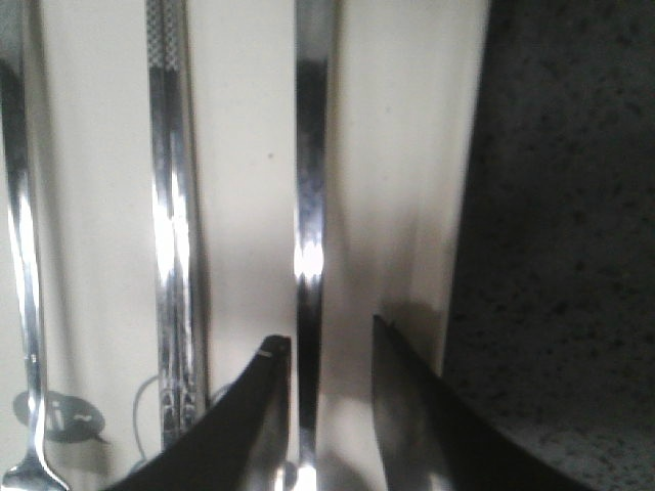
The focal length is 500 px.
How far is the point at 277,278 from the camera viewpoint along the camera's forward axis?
5.24 inches

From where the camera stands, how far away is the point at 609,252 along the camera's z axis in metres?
0.116

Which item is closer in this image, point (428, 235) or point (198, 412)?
point (428, 235)

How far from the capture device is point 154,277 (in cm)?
14.1

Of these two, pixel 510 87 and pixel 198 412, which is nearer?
pixel 510 87

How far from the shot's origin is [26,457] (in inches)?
6.06

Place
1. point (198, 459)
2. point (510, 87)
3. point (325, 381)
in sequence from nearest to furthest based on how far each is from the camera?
1. point (198, 459)
2. point (510, 87)
3. point (325, 381)

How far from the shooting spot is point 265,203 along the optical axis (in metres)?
0.129

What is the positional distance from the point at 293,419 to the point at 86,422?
0.068 m

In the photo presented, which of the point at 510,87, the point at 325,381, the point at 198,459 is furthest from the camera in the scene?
the point at 325,381

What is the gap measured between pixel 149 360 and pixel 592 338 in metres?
0.118

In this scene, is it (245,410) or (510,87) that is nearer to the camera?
(245,410)

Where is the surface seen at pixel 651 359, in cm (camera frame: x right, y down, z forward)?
(7.7, 3.0, 12.0)

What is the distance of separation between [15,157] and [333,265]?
9.0 cm

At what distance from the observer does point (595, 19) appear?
0.347ft

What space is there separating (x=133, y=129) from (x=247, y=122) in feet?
0.102

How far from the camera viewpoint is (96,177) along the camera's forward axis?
13.7 centimetres

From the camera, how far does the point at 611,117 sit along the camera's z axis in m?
0.110

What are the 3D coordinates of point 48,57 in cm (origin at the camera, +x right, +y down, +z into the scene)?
(-7.1, -4.5, 13.1)

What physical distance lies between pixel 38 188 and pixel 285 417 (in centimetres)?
9.5

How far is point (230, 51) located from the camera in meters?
0.121

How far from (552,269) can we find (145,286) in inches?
4.19

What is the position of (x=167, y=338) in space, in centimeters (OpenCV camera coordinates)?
(-4.5, 3.0, 14.4)
